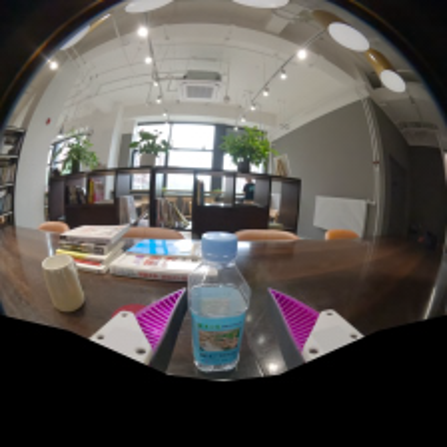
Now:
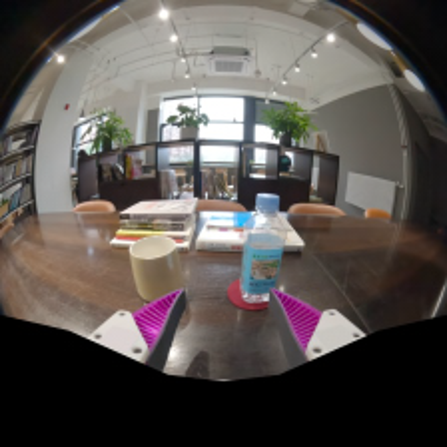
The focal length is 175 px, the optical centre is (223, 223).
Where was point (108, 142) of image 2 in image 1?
[76, 165]
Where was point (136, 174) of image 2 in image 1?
[98, 199]
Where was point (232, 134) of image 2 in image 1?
[200, 163]
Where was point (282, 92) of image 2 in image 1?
[251, 119]
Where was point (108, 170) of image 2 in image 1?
[74, 193]
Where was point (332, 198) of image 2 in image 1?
[294, 223]
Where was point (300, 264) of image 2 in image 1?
hidden
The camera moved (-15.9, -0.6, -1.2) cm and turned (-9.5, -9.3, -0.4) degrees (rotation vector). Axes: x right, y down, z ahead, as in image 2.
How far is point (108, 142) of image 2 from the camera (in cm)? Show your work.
Same point in image 1: (76, 165)
Lens distortion: too large to triangulate
Estimated depth ≈ 146.1 cm
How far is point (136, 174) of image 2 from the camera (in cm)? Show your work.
Same point in image 1: (98, 199)
Lens distortion: too large to triangulate
Estimated depth ≈ 160.4 cm
